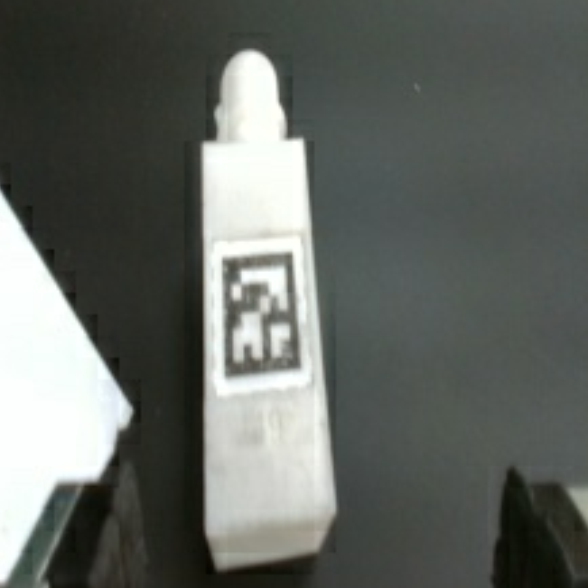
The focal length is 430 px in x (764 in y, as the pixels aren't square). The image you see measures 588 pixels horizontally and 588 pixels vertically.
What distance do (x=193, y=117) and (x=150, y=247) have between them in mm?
35

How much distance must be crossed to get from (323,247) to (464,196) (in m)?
0.058

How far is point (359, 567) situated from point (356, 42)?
12.1 centimetres

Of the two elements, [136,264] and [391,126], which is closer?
[136,264]

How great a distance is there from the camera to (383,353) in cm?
14.6

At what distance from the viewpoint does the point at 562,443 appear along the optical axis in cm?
14.2

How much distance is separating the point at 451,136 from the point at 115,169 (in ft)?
0.427

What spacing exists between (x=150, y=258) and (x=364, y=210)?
3.06 inches

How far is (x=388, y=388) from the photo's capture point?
142 millimetres

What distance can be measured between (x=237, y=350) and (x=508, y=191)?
119mm

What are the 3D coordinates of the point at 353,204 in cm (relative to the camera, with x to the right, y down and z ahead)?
(2.2, -1.9, 16.1)

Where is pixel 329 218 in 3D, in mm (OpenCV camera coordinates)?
(13, -16, 158)

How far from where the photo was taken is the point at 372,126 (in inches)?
6.76

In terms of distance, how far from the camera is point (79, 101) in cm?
16.2

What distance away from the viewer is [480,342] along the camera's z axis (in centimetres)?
15.0

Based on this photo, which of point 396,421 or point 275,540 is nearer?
point 275,540

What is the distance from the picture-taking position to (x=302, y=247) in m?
0.121

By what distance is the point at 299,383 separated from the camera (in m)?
0.110

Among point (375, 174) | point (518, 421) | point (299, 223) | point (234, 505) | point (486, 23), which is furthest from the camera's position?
point (486, 23)

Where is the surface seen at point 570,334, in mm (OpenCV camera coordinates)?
(99, 8, 154)

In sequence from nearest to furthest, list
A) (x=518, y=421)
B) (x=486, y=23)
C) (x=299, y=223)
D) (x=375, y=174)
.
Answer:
(x=299, y=223) < (x=518, y=421) < (x=375, y=174) < (x=486, y=23)

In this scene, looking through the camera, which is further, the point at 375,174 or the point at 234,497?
the point at 375,174

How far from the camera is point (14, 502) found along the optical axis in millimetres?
123
